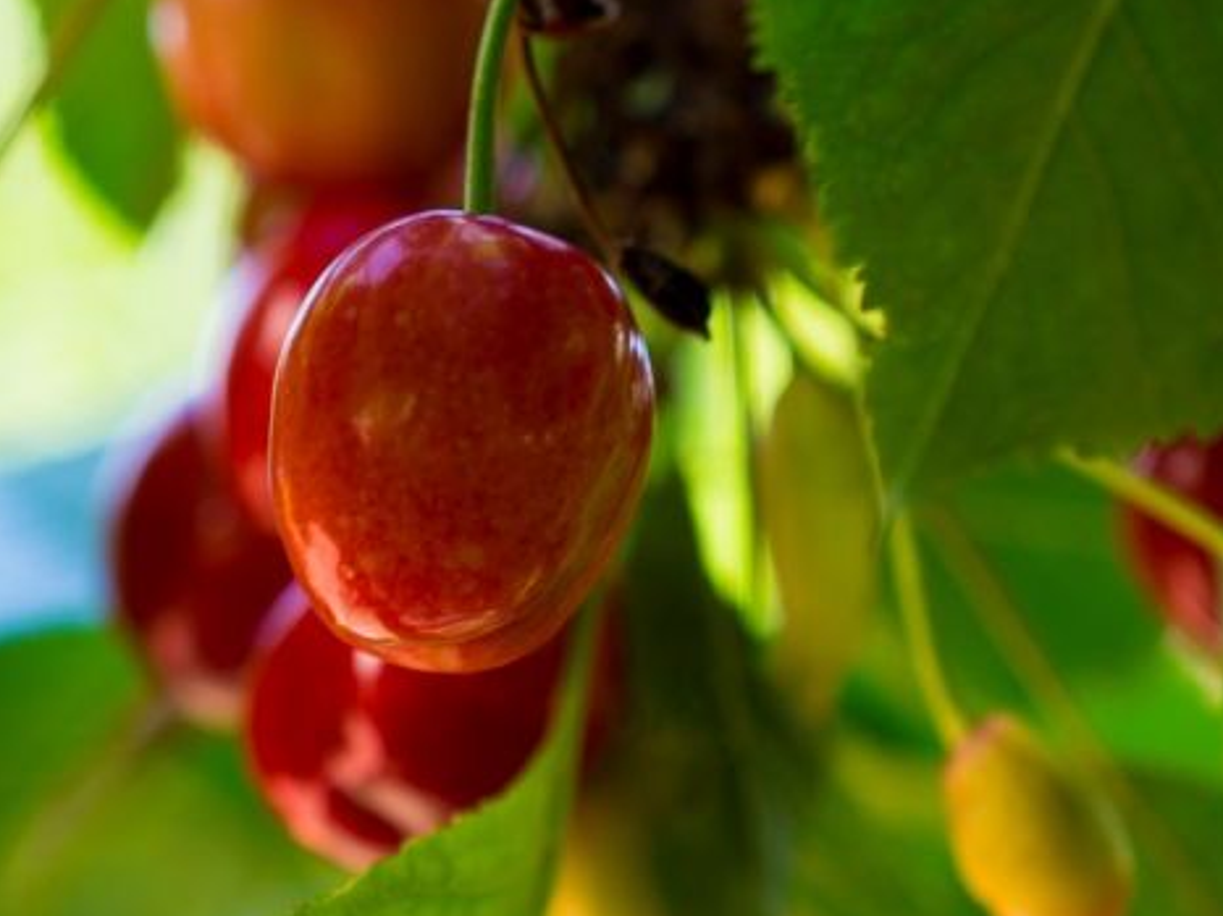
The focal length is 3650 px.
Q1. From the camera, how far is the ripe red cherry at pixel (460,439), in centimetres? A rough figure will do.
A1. It's about 16 cm away.

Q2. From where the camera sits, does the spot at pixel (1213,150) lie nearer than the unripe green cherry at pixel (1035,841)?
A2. yes

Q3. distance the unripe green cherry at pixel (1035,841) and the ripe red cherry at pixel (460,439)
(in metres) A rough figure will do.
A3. Approximately 0.05 m.

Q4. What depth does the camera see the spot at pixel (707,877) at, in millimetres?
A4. Somewhere near 211 mm.

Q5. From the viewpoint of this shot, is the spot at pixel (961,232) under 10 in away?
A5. yes

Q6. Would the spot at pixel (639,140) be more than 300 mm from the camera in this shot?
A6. no

